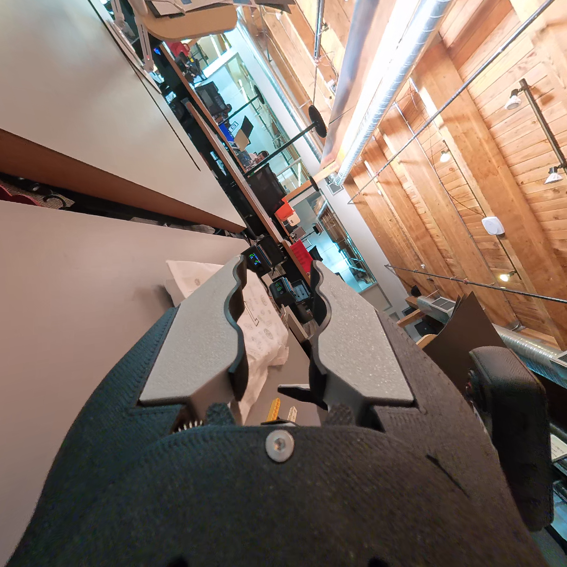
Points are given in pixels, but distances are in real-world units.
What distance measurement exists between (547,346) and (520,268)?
104.8cm

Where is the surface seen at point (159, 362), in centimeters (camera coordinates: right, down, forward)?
(-3.8, 2.4, 7.2)

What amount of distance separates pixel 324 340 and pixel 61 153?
0.734 ft

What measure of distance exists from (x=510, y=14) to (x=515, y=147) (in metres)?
1.190

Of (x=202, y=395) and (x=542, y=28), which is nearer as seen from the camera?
(x=202, y=395)

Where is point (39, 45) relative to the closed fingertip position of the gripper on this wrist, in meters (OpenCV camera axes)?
(-0.237, -0.217, 0.078)

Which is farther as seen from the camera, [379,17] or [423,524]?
[379,17]

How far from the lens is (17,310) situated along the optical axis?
120mm

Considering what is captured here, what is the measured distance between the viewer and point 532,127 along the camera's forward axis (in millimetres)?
2422

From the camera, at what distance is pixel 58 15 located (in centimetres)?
32.3

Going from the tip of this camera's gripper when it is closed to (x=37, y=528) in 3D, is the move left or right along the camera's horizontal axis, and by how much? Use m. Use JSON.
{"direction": "left", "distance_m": 0.044}

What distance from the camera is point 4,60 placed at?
17.2cm

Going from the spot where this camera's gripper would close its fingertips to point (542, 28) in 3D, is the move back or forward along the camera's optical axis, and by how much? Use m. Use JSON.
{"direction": "forward", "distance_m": 1.524}

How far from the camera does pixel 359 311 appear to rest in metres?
0.093

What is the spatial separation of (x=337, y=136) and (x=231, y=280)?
575.0 centimetres

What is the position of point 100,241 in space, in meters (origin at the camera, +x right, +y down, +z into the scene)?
(-0.152, -0.035, 0.198)

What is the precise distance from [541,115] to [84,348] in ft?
11.982

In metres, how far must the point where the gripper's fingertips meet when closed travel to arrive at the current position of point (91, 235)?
0.162

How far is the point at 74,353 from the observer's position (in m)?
0.133

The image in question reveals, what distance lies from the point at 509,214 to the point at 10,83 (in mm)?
4155

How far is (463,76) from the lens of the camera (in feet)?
9.055

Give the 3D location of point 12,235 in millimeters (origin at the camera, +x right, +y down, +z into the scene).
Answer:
(-158, -28, 139)

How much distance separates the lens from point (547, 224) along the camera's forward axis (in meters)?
2.854

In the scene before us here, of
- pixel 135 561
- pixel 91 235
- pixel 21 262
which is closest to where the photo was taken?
pixel 135 561

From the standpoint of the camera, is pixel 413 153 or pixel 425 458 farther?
pixel 413 153

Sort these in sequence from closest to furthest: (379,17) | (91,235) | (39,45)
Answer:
(91,235) → (39,45) → (379,17)

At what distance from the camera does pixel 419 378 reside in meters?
0.068
